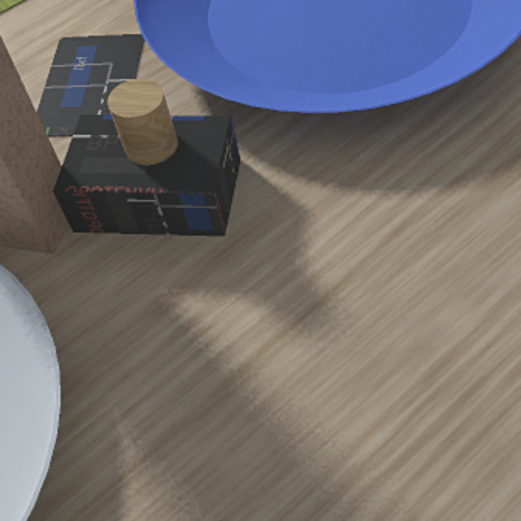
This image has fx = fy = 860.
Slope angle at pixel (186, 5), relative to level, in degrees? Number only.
27

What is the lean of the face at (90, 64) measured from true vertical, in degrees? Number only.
90

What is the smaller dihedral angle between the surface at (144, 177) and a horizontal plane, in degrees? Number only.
0

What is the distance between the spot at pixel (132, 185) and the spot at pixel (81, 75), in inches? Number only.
5.3

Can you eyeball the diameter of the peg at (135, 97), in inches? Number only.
1.0

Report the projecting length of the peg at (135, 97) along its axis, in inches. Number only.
1.2

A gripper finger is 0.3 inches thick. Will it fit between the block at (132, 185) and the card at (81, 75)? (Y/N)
Y

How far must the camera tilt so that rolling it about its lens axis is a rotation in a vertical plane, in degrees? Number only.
51

